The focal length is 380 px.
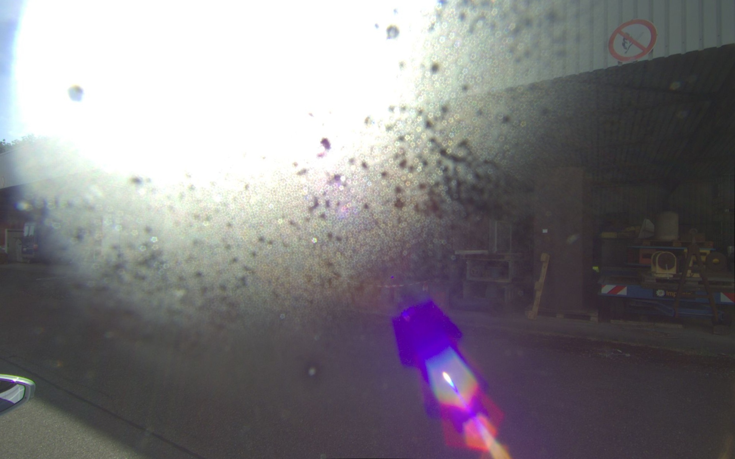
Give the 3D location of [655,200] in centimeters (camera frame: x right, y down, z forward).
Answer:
(1280, -154, 1673)

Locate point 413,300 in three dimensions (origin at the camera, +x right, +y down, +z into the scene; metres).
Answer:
(1.00, 1.35, 8.20)

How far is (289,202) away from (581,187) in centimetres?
2354

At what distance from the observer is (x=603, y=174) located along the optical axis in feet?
53.8

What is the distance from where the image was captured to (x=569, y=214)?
6.79 meters

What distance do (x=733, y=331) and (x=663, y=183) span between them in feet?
44.7

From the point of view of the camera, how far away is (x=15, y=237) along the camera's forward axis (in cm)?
2255

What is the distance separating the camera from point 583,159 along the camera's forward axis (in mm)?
14774

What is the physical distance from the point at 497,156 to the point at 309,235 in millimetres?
10388

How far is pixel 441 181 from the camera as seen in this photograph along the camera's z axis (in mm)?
18953

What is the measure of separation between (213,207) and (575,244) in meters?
13.4

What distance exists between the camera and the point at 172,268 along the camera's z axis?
40.8ft

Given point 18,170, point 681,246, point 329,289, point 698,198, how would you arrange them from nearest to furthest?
point 681,246 < point 329,289 < point 698,198 < point 18,170

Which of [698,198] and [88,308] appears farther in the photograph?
[698,198]

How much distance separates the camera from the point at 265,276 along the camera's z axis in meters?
10.3

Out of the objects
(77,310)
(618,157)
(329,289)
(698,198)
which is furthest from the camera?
(698,198)

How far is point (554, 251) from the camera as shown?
6.87 metres

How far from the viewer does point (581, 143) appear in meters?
13.2

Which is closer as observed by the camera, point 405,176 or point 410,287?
point 410,287

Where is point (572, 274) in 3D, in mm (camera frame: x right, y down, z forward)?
(3685, 668, 6779)

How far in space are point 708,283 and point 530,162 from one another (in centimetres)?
1100

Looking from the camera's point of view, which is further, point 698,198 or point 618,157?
point 698,198

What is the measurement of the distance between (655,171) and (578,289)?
12.5m
